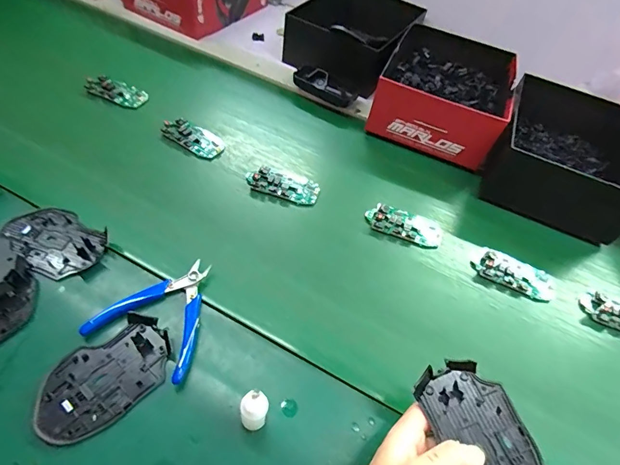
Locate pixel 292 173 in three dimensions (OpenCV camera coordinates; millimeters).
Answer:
(-25, -83, 528)

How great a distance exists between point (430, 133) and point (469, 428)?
40.9 centimetres

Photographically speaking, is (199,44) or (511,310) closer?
(511,310)

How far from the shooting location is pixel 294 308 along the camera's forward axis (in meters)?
0.45

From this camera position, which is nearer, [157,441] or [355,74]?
[157,441]

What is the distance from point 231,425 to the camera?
0.33 m

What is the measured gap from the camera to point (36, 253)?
1.303 ft

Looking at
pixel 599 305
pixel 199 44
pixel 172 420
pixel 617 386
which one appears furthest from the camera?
pixel 199 44

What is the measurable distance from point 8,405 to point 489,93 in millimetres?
769

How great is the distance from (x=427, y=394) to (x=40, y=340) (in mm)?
349

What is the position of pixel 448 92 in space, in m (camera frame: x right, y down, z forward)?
(0.241, -0.243, 0.655)

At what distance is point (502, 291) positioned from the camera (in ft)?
1.52

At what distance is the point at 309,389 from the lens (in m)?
0.36

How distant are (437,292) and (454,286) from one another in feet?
0.07

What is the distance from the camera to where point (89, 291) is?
15.15 inches

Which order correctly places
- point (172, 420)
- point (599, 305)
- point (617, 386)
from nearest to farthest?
point (172, 420) → point (617, 386) → point (599, 305)

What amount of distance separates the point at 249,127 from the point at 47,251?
0.32m

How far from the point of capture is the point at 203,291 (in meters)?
0.42

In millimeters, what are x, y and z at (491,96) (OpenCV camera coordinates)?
(314, -235, 653)

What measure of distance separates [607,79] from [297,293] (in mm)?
689

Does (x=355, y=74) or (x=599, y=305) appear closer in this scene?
(x=599, y=305)

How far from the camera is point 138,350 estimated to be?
0.35 metres

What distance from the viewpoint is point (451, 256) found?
47.9 cm
